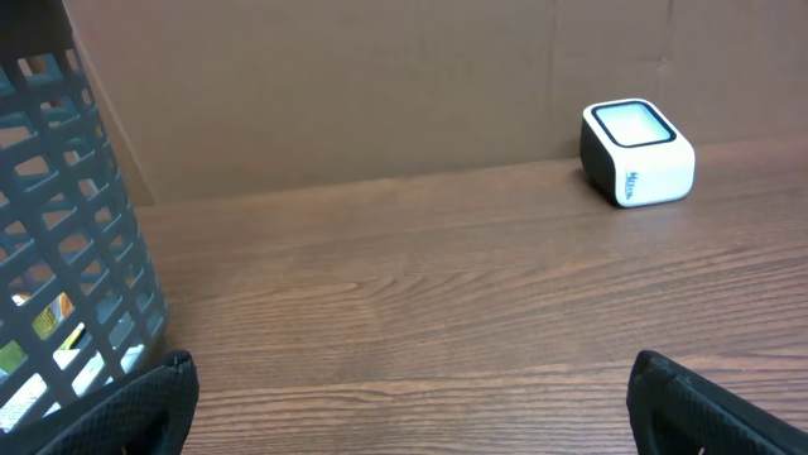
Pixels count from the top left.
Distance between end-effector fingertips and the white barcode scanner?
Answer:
44.4 centimetres.
